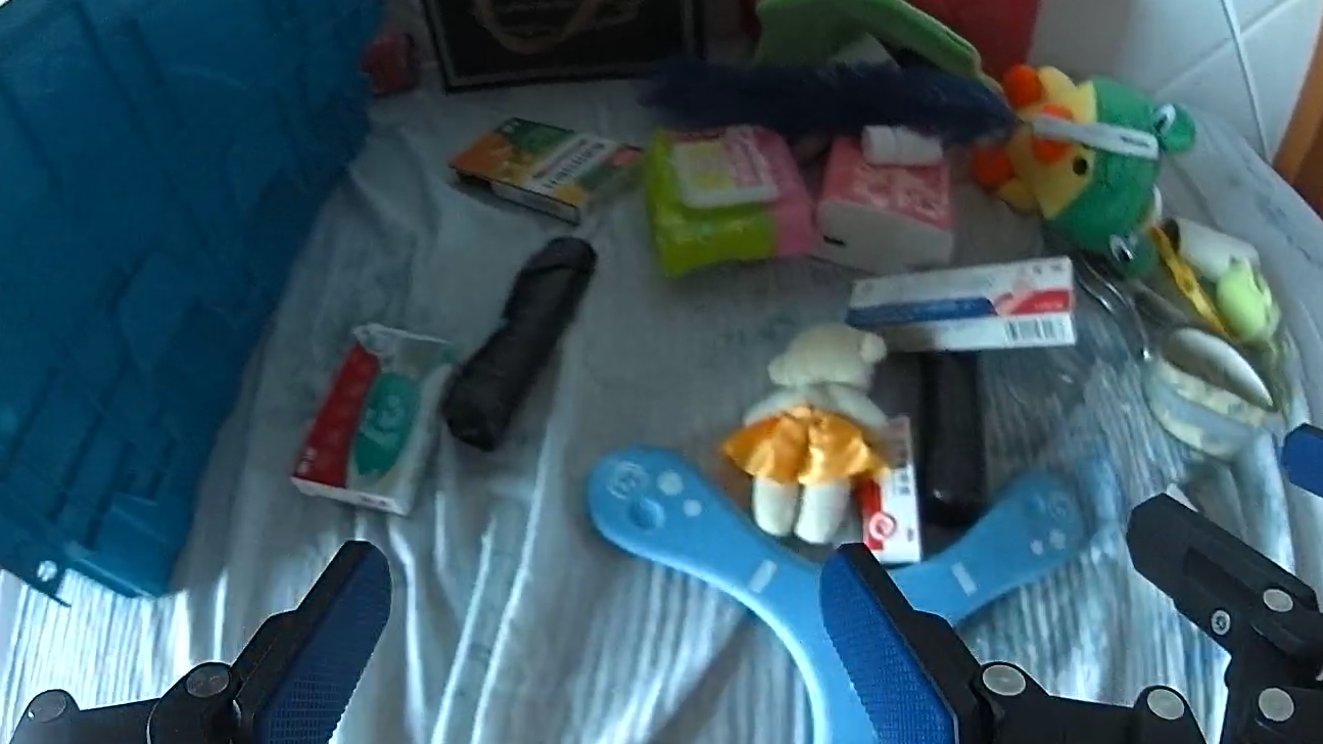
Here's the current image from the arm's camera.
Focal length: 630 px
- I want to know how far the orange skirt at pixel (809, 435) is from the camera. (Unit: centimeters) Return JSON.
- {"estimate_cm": 28.3}
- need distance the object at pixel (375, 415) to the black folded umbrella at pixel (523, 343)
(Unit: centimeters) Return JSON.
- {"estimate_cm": 9.2}
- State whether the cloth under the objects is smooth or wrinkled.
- Wrinkled
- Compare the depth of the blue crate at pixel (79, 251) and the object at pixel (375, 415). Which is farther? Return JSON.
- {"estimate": "object at pixel (375, 415)"}
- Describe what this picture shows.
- Black and blue gripper fingers reach over a pale, wrinkled cloth scattered with small boxes, soft toys, a light blue curved object and other household items, with a blue plastic crate on the left.
